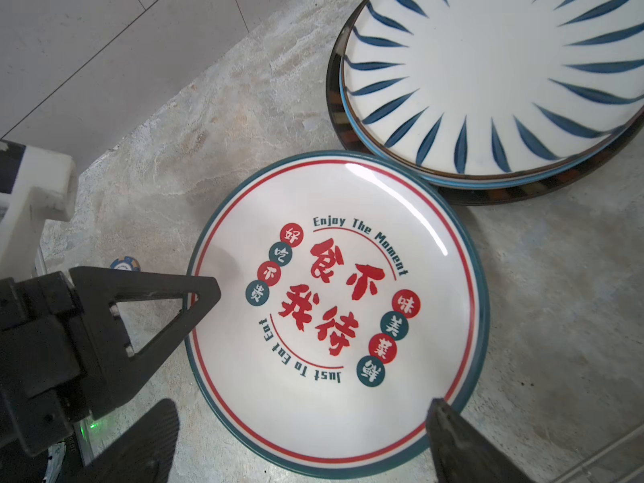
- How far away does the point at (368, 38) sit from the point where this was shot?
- I'd estimate 9.7 in.
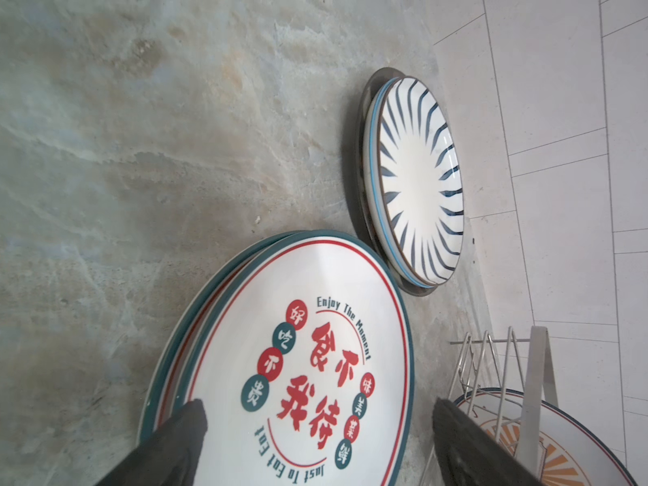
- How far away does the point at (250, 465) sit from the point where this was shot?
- I'd estimate 5.5 in.
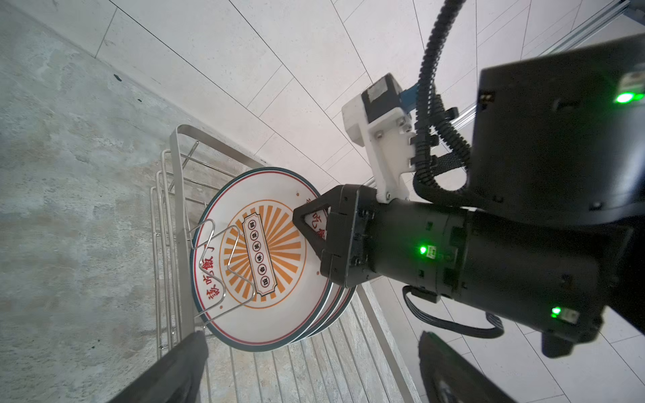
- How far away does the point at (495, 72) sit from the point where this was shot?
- I'd estimate 3.8 in.
